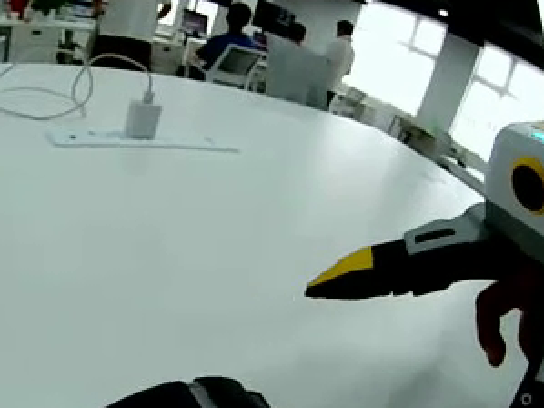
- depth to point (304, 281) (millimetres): 349
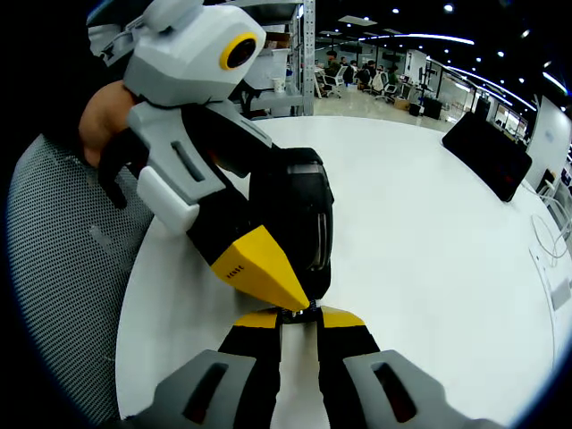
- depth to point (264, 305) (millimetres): 128
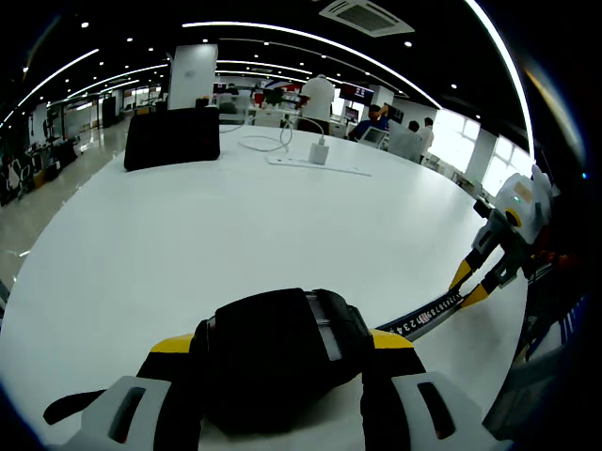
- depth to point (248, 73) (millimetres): 4642
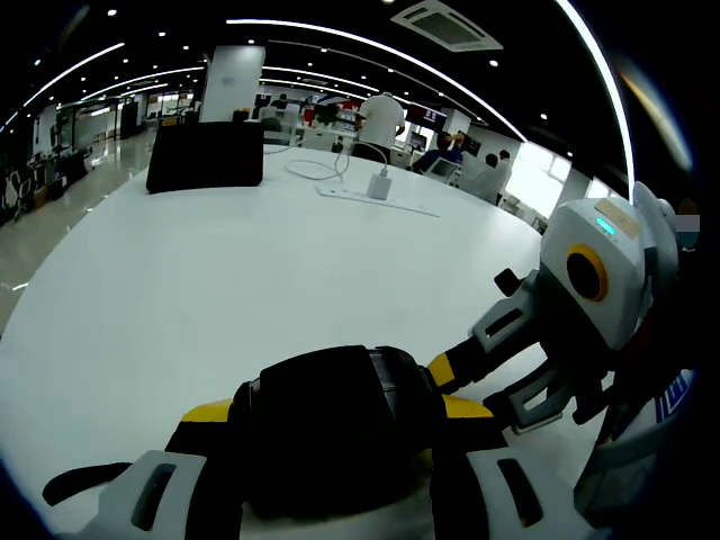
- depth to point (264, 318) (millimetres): 181
